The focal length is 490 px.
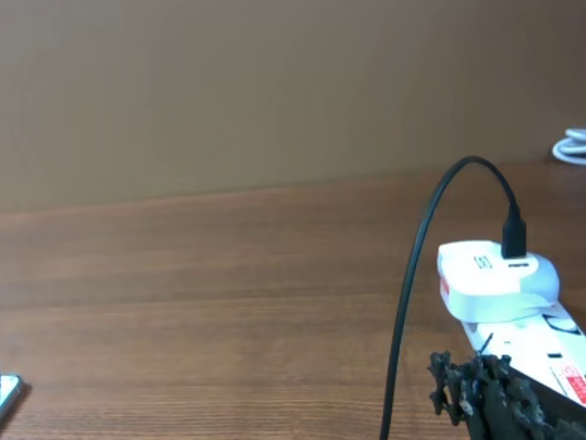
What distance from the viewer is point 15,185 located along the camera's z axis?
2.054 ft

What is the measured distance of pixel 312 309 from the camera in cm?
40.4

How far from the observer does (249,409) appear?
1.050 ft

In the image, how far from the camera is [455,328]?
373 millimetres

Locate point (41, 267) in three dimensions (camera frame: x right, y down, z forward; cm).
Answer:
(-27.5, 5.3, 50.0)

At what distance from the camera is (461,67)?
576 mm

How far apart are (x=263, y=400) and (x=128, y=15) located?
44.4 centimetres

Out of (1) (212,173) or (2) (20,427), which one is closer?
(2) (20,427)

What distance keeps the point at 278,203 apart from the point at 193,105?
0.161 meters

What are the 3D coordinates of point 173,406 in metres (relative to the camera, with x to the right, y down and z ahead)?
(-0.081, 0.127, 0.326)

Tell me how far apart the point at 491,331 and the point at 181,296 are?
0.251 meters

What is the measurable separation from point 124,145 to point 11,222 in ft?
0.623

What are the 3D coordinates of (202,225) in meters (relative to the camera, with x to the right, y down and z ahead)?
(-0.106, 0.007, 0.553)

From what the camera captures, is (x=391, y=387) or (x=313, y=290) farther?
(x=313, y=290)

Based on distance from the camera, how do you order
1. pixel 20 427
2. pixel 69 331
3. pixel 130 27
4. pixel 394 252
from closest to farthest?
1. pixel 20 427
2. pixel 69 331
3. pixel 394 252
4. pixel 130 27

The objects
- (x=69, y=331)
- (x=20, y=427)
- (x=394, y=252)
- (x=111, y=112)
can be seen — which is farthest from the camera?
(x=111, y=112)

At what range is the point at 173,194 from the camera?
639 mm

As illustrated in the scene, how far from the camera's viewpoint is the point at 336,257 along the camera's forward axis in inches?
18.57

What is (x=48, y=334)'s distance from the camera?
40.0 centimetres

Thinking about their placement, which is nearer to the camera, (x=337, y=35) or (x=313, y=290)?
(x=313, y=290)

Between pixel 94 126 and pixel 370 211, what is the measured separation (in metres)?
0.358

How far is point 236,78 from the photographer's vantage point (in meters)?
0.570

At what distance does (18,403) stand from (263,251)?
25.2 centimetres
